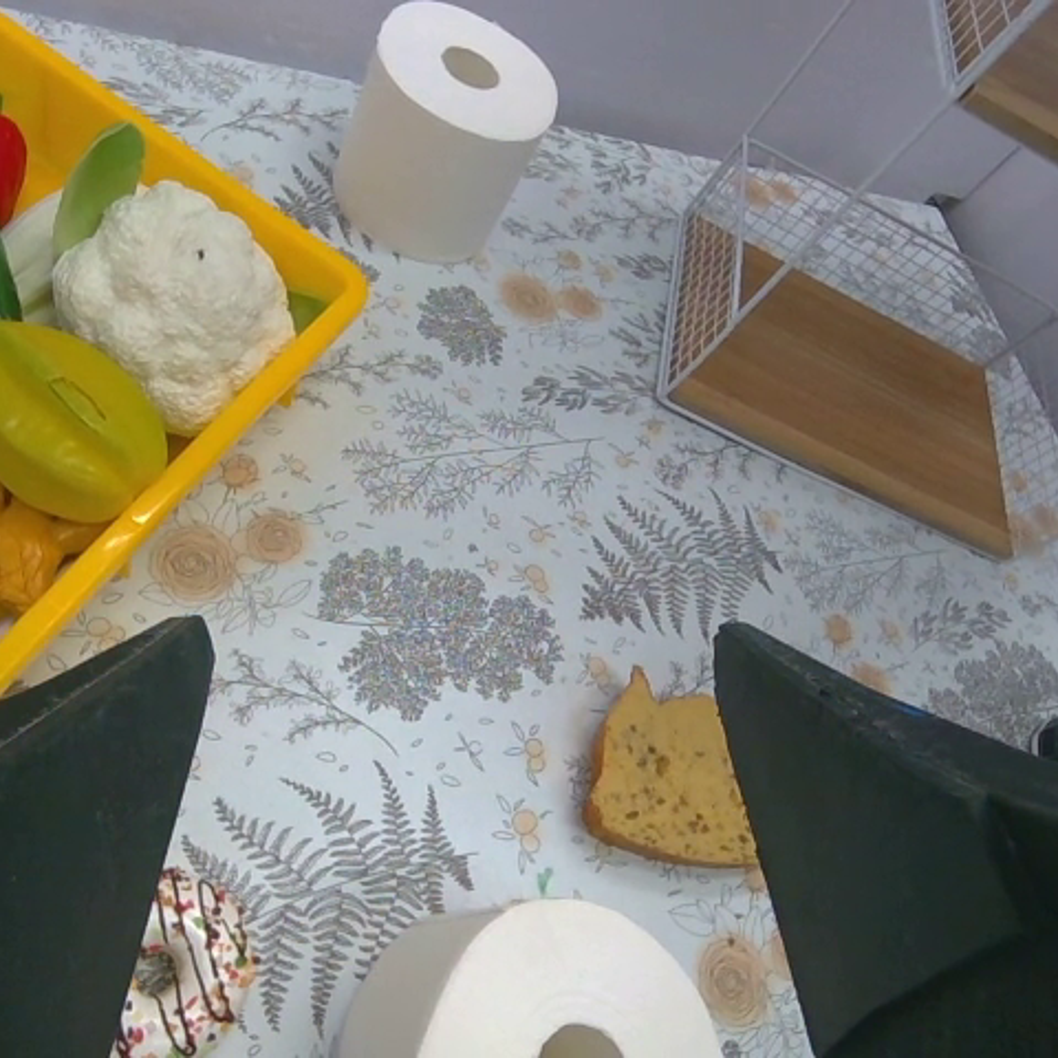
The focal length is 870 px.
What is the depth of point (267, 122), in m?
0.549
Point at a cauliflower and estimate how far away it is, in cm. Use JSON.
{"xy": [173, 287], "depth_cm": 36.4}
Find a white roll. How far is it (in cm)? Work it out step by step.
Pixel: (457, 104)
Edges: (359, 95), (521, 175)
Size in pixels = √((521 − 359)² + (175 − 95)²) = 181 px
True size ≈ 10.1 cm
Depth = focal length × true size / size in pixels = 870 × 10.1 / 181 = 48.5 cm
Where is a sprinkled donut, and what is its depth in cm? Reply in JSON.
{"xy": [192, 975], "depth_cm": 30.6}
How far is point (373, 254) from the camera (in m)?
0.533
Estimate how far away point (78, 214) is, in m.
0.363
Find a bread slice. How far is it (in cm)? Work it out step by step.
Pixel: (664, 803)
Edges: (667, 861), (691, 698)
Size in pixels = √((691 − 667)² + (861 − 698)²) = 165 px
True size ≈ 8.3 cm
Depth = focal length × true size / size in pixels = 870 × 8.3 / 165 = 43.8 cm
